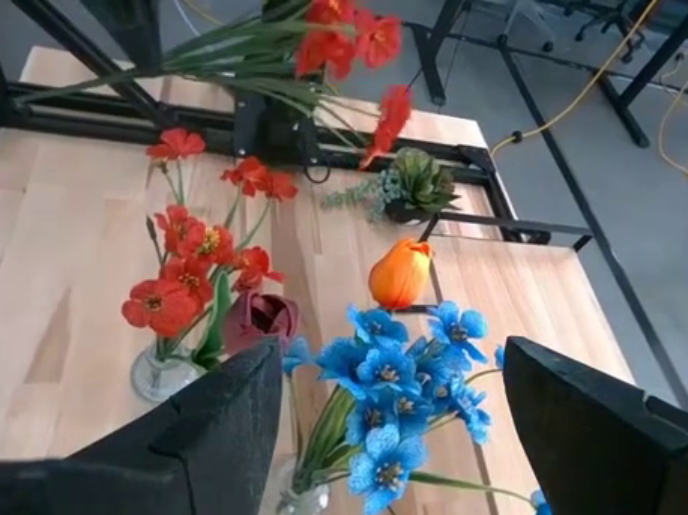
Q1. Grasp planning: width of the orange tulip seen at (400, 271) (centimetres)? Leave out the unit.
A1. 3.0

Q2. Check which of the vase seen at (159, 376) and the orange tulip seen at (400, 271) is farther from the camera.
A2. vase

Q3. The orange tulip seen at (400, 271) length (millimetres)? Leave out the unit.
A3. 45

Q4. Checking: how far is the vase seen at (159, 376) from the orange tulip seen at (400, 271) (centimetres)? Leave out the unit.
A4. 23.9

